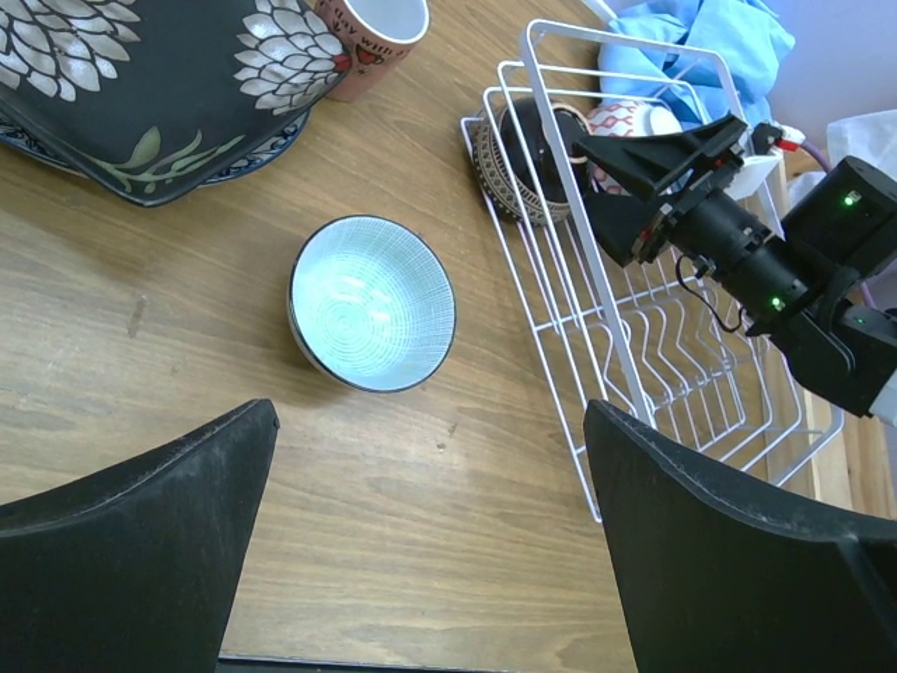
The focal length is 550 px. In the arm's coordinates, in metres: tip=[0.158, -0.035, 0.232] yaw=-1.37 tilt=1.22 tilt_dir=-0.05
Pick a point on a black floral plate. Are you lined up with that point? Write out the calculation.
Black floral plate: pixel (150, 94)
Where the gripper would land, going straight down: (232, 456)
Gap right in the picture ≈ -0.074 m
Gap up in the picture ≈ 0.180 m
Picture right, in the arm's axes = (cos(yaw), sin(yaw)) = (cos(-1.37), sin(-1.37)) = (0.199, -0.980)
Picture up, in the arm's axes = (-sin(yaw), cos(yaw)) = (0.980, 0.199)
Move = gap right * picture right + gap up * picture up = -0.074 * (0.199, -0.980) + 0.180 * (0.980, 0.199) = (0.162, 0.108) m
Target = tip + move = (0.158, -0.035) + (0.162, 0.108) = (0.320, 0.073) m
Length of the move = sqrt(0.162^2 + 0.108^2) = 0.195 m
Lined up (within 0.02 m)? 0.195 >= 0.02, so no
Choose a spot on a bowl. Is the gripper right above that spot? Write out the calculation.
Bowl: pixel (372, 295)
Where the gripper would land, going straight down: (232, 456)
Gap right in the picture ≈ 0.078 m
Gap up in the picture ≈ 0.113 m
Picture right, in the arm's axes = (cos(yaw), sin(yaw)) = (cos(-1.37), sin(-1.37)) = (0.199, -0.980)
Picture up, in the arm's axes = (-sin(yaw), cos(yaw)) = (0.980, 0.199)
Move = gap right * picture right + gap up * picture up = 0.078 * (0.199, -0.980) + 0.113 * (0.980, 0.199) = (0.126, -0.054) m
Target = tip + move = (0.158, -0.035) + (0.126, -0.054) = (0.284, -0.089) m
Length of the move = sqrt(0.126^2 + (-0.054)^2) = 0.137 m
Lined up (within 0.02 m)? 0.137 >= 0.02, so no
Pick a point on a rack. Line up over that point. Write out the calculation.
Rack: pixel (621, 337)
Where the gripper would land, going straight down: (232, 456)
Gap right in the picture ≈ 0.224 m
Gap up in the picture ≈ 0.083 m
Picture right, in the arm's axes = (cos(yaw), sin(yaw)) = (cos(-1.37), sin(-1.37)) = (0.199, -0.980)
Picture up, in the arm's axes = (-sin(yaw), cos(yaw)) = (0.980, 0.199)
Move = gap right * picture right + gap up * picture up = 0.224 * (0.199, -0.980) + 0.083 * (0.980, 0.199) = (0.126, -0.203) m
Target = tip + move = (0.158, -0.035) + (0.126, -0.203) = (0.284, -0.238) m
Length of the move = sqrt(0.126^2 + (-0.203)^2) = 0.239 m
Lined up before the move (within 0.02 m)? 0.239 >= 0.02, so no
